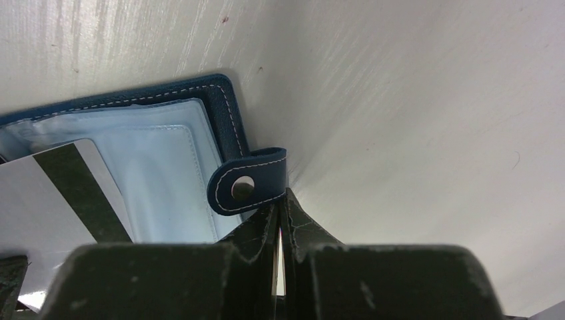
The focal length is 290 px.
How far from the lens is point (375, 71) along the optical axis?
11.7cm

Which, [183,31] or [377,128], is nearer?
[183,31]

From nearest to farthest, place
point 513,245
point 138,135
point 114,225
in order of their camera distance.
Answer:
point 138,135 < point 114,225 < point 513,245

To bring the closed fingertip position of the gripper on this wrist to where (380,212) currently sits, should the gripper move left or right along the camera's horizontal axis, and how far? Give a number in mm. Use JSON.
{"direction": "right", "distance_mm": 64}

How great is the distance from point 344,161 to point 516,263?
235 mm

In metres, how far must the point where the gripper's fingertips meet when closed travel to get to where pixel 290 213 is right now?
0.04

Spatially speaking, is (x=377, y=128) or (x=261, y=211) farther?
(x=377, y=128)

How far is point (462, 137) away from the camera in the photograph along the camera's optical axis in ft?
0.49

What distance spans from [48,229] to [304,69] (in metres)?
0.13

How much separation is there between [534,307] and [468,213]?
0.923ft

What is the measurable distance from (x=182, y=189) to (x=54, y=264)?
70mm

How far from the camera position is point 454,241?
217 millimetres

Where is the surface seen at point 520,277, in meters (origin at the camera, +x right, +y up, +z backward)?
(0.237, -0.115, -0.282)

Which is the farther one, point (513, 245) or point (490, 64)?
point (513, 245)

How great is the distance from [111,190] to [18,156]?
34mm

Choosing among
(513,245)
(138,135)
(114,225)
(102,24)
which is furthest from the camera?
(513,245)

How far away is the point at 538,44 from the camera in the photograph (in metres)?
0.12

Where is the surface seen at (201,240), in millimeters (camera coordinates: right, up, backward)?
(-42, -42, -152)

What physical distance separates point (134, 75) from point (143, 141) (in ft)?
0.08

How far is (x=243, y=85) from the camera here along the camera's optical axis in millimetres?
112

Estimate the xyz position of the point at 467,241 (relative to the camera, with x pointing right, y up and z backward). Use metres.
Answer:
(0.143, -0.061, -0.219)

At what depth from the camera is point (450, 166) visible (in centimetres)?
16.2

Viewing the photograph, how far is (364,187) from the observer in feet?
0.53

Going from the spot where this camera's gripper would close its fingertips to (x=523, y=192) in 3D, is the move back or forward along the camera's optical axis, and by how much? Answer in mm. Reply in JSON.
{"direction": "forward", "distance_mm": 39}

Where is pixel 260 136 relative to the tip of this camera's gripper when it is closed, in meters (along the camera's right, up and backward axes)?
(-0.008, 0.028, 0.021)

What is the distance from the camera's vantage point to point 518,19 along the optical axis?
0.11m

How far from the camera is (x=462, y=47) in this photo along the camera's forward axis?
0.382 feet
